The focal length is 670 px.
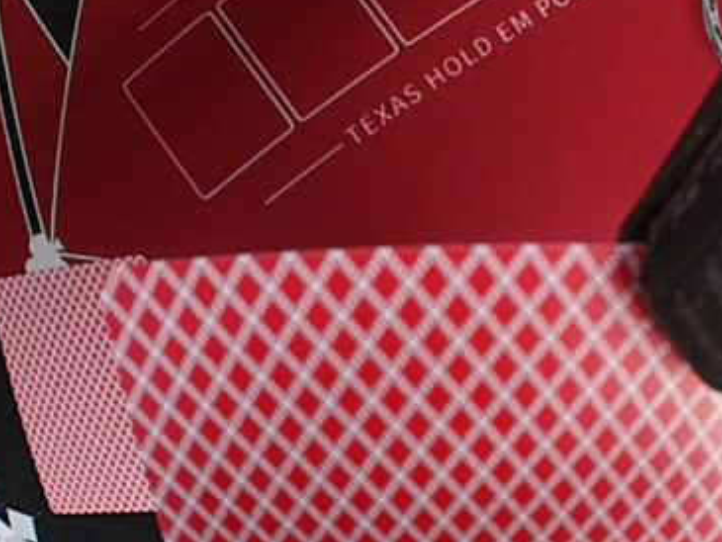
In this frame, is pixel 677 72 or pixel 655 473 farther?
pixel 677 72

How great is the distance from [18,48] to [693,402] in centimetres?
21.9

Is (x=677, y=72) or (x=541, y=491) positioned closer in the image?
(x=541, y=491)

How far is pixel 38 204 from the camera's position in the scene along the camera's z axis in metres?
0.20

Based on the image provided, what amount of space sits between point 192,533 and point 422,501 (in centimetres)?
2.5

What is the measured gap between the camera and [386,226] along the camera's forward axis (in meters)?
0.20

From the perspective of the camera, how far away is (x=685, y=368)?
2.17 inches

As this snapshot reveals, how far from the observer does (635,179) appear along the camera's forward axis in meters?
0.19

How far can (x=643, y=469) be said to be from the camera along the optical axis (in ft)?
0.19

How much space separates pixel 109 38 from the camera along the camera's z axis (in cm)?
19.3

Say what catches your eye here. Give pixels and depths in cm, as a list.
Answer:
- top card (450, 523): 6.1 cm
- mat (467, 88): 18.7 cm

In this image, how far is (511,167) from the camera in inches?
7.47

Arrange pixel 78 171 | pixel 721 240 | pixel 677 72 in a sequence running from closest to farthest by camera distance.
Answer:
pixel 721 240 → pixel 677 72 → pixel 78 171

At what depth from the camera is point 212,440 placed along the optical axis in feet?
0.21

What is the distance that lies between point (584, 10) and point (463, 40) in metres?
0.04

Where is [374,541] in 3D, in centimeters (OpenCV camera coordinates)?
(0.1, 2.7, 6.3)

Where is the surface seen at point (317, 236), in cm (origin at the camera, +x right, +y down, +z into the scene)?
(-1.3, -1.0, 19.8)
